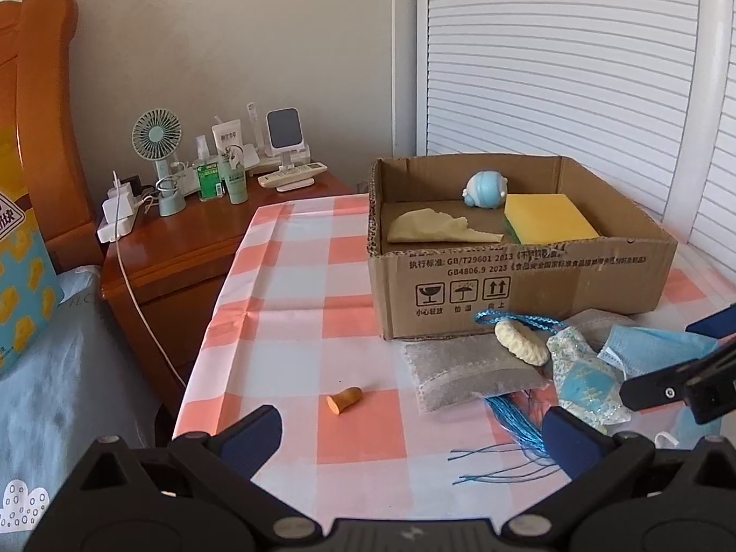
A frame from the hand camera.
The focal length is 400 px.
Query: If the wooden nightstand at (x=178, y=257) stays put, which way does the yellow sponge at (x=540, y=219) go to reach it, right or left?
Result: Left
Query: Measured from the camera, is the cardboard box at (x=430, y=289) farther or closer than the wooden nightstand at (x=178, y=257)?
Result: Closer
Query: Which horizontal direction in the frame leads the wooden nightstand at (x=178, y=257) to the cardboard box at (x=430, y=289)?
Result: Right
Query: in the photo, does the grey cloth pouch at (x=462, y=369) have to go down or up to get to the wooden nightstand at (x=178, y=257)?
Result: Up
Query: Should the blue toy at (x=486, y=187) go left or right if it is to be horizontally centred in this photo?
Result: Left
Query: Toward the blue toy at (x=486, y=187), does the grey cloth pouch at (x=462, y=369) need to move up or down in the image?
Result: Up
